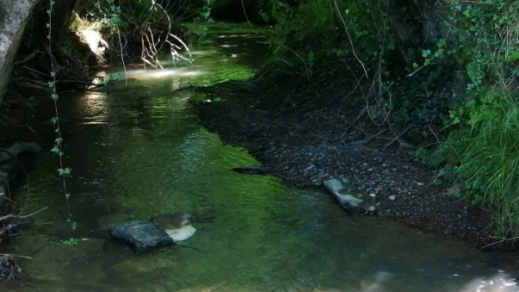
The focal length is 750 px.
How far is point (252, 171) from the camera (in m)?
7.00
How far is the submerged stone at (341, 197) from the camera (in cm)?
618.2
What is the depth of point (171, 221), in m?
5.87
